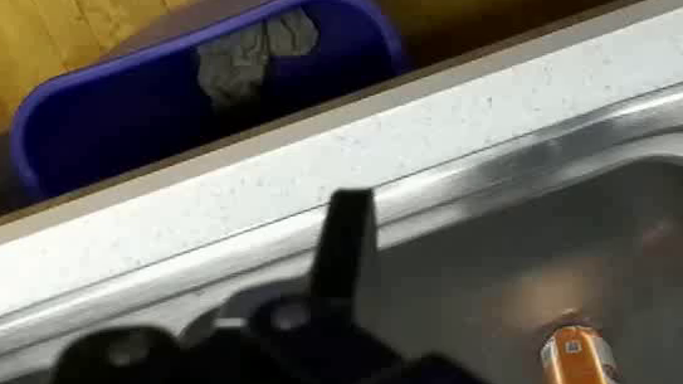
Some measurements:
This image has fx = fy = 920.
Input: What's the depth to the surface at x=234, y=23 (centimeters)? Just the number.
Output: 87.9
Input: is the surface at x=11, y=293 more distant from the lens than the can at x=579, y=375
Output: no
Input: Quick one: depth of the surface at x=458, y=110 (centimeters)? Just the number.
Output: 50.3
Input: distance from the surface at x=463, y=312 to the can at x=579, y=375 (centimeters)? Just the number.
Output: 9.6
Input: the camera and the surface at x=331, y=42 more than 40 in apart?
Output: yes
